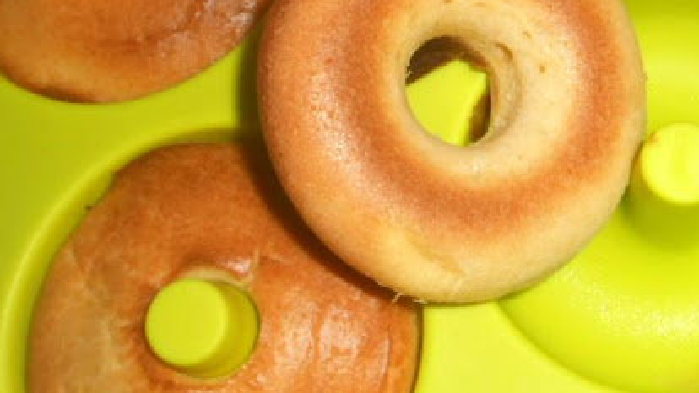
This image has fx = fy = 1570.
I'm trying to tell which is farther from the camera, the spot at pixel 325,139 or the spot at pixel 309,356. spot at pixel 309,356
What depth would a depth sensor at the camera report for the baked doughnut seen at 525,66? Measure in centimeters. 29.0
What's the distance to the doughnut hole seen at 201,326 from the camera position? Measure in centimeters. 31.1
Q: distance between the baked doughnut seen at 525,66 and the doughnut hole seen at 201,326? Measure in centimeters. 8.1
